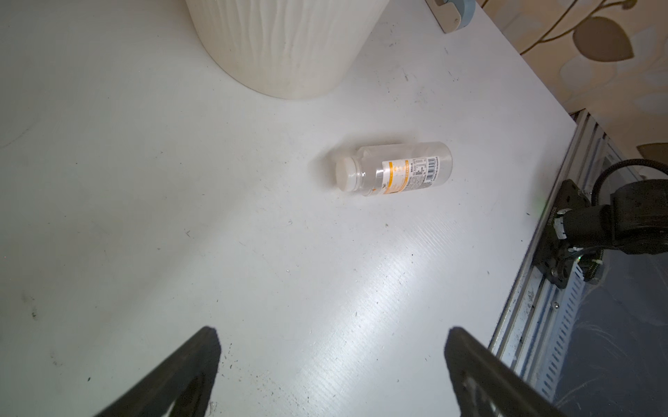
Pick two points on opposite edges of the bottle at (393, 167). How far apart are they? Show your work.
Actual size: about 5.9 cm
Edges: (391, 144), (396, 192)
Apparent size = sqrt((396 - 391)^2 + (192 - 144)^2) = 48 px
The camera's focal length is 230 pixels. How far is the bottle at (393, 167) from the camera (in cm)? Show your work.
Depth = focal length * actual size / apparent size = 230 * 5.9 / 48 = 28.3 cm
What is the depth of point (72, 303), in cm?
20.6
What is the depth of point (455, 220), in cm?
35.7
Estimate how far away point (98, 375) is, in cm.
20.3
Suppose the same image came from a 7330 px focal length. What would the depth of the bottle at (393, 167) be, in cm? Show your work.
Depth = focal length * actual size / apparent size = 7330 * 5.9 / 48 = 901.0 cm
